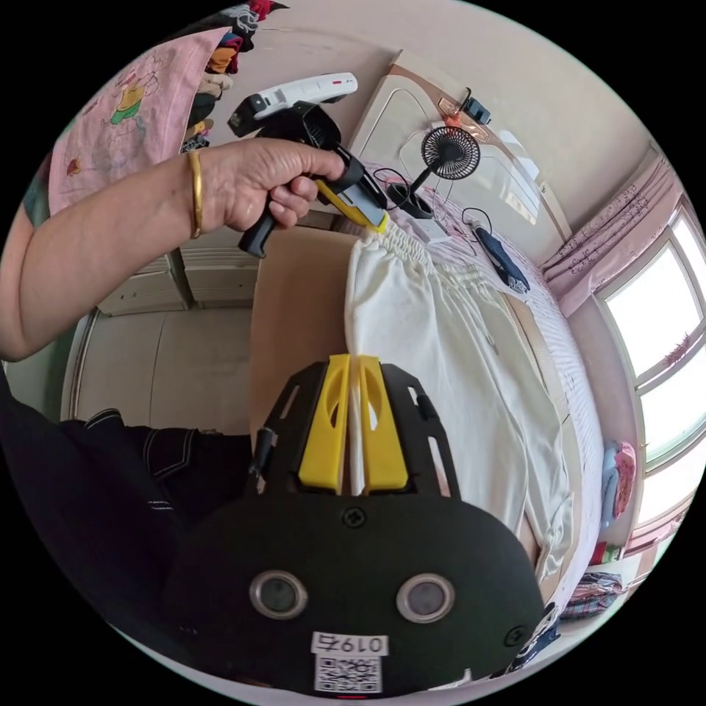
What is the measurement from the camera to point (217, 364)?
80.9 centimetres

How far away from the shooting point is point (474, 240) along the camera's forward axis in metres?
0.77

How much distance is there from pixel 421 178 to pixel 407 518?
2.940ft

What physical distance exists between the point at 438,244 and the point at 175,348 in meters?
1.16

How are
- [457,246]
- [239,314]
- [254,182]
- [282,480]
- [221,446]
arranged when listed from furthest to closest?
[239,314], [457,246], [221,446], [254,182], [282,480]

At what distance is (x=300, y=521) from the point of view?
43 millimetres

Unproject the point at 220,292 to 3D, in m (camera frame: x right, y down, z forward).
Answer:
(-0.604, -0.294, 0.796)

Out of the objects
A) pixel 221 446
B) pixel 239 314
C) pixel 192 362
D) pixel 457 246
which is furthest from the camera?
pixel 239 314

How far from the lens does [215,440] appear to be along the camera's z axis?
239 mm

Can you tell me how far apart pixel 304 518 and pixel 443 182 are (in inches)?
48.01

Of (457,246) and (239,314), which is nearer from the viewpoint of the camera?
(457,246)

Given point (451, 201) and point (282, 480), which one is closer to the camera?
point (282, 480)

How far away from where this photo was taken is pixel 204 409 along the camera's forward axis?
28.28 inches

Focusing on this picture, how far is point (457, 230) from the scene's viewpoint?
2.341ft

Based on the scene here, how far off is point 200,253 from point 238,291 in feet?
0.86

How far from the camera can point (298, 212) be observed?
17.9 cm

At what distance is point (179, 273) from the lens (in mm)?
630

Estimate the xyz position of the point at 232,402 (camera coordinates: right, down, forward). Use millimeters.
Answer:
(-519, 194, 776)

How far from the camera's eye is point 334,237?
1.178 feet

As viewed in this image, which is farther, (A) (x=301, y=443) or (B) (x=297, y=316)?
(B) (x=297, y=316)

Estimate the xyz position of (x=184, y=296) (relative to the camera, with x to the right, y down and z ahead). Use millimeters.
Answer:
(-792, -281, 743)

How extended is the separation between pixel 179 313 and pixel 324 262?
3.146ft

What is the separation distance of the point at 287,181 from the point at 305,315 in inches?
6.46
